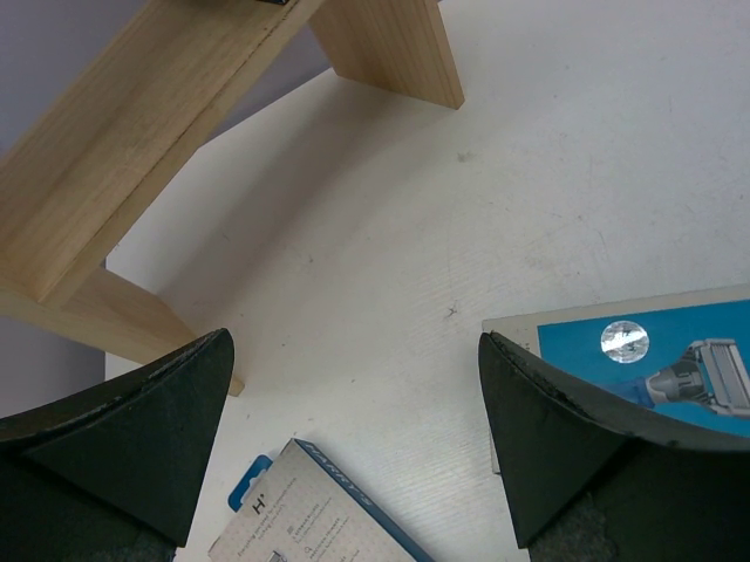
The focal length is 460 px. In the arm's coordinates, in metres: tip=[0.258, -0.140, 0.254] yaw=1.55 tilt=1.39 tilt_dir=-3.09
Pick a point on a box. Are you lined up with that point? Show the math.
Box: at (302, 512)
Spot straight below the gripper: (485, 449)
Gap right in the image ≈ -0.135 m
Gap up in the image ≈ -0.045 m
Image right, in the arm's axes = (cos(yaw), sin(yaw)) = (cos(1.55), sin(1.55)) = (0.021, 1.000)
Image up, in the arm's axes = (-sin(yaw), cos(yaw)) = (-1.000, 0.021)
Move = gap right × image right + gap up × image up = -0.135 × (0.021, 1.000) + (-0.045) × (-1.000, 0.021) = (0.042, -0.136) m
Target = tip + move = (0.258, -0.140) + (0.042, -0.136) = (0.300, -0.276) m
Length of the move = √(0.042² + (-0.136)²) = 0.142 m
Lined up (within 0.02 m)? 0.142 ≥ 0.02, so no
